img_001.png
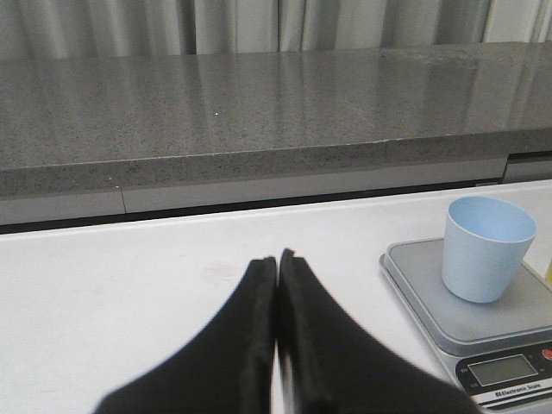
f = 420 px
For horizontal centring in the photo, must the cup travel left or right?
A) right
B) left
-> B) left
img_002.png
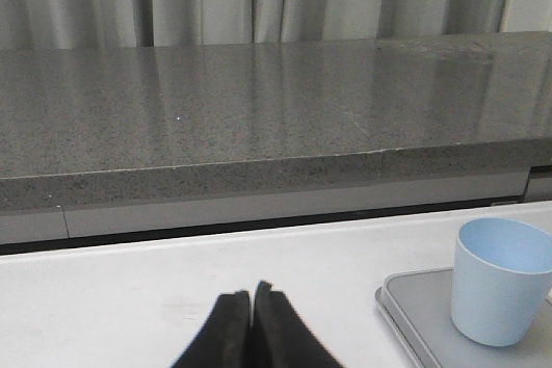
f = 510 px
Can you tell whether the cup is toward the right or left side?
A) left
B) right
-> B) right
